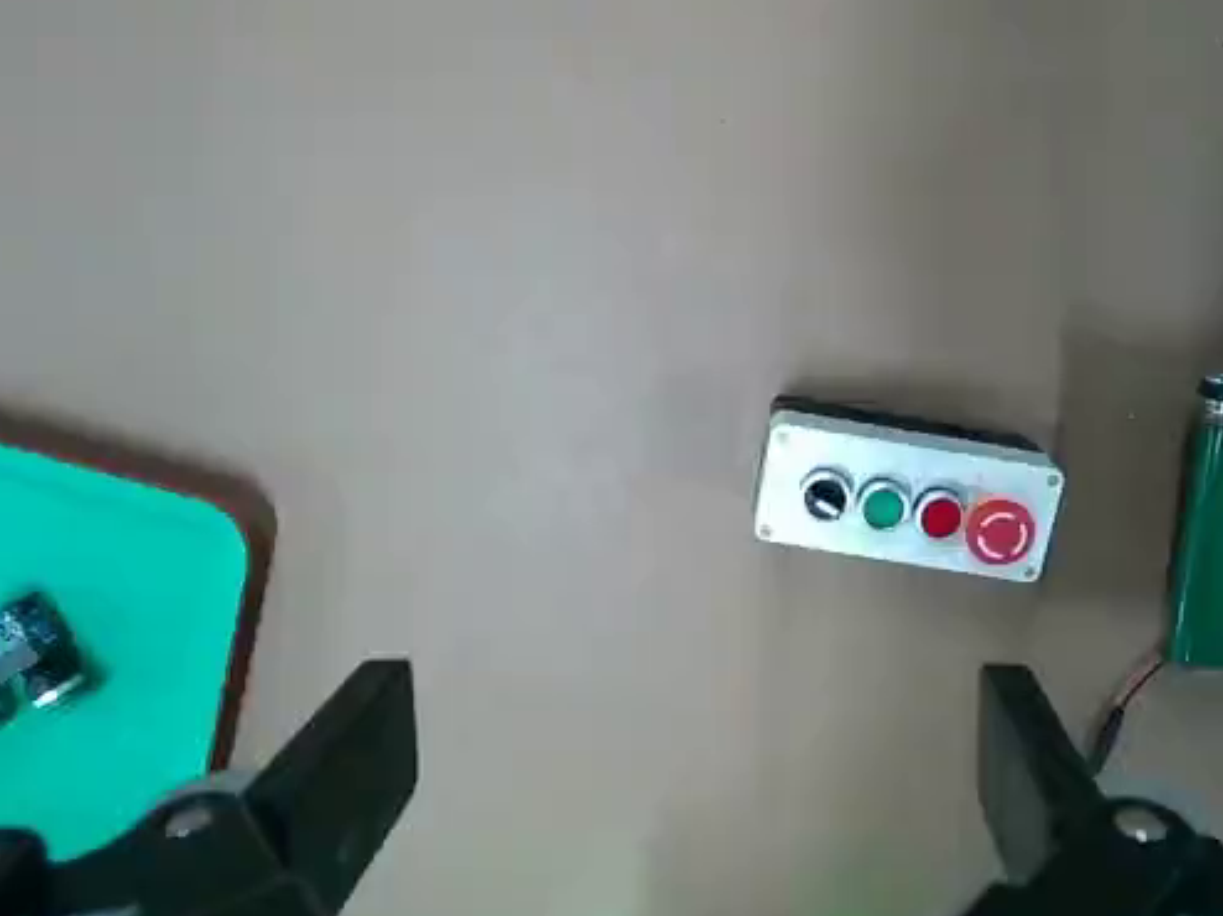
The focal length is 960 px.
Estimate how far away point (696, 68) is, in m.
0.56
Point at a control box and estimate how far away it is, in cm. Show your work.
Position in the image: (857, 483)
Edges: (760, 466), (1056, 516)
Span in the image = √((1056 - 760)² + (516 - 466)²) = 300 px
Physical span ≈ 17.3 cm
Depth = focal length · physical span / span in the image = 960 · 17.3 / 300 = 55.4 cm
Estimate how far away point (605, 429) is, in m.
0.61
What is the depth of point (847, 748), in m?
0.66
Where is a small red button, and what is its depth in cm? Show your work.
Position in the image: (1001, 533)
Edges: (969, 524), (1034, 540)
Span in the image = √((1034 - 969)² + (540 - 524)²) = 67 px
Physical span ≈ 3.7 cm
Depth = focal length · physical span / span in the image = 960 · 3.7 / 67 = 53.0 cm
